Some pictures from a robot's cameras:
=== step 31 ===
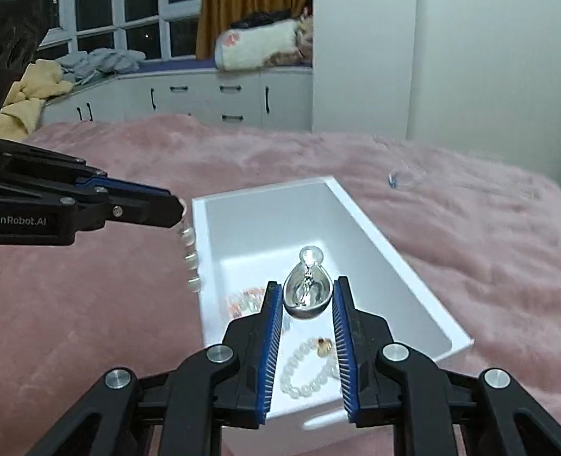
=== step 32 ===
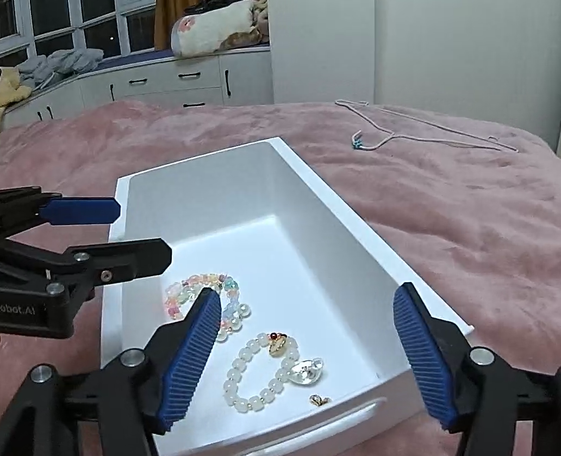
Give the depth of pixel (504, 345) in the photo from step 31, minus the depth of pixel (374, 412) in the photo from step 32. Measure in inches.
4.9 inches
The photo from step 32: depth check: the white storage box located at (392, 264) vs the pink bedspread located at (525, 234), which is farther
the pink bedspread
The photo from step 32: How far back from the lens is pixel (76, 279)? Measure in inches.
4.4 inches
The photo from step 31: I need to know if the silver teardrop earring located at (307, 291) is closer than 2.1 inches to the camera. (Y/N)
N
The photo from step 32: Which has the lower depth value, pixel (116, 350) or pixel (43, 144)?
pixel (116, 350)
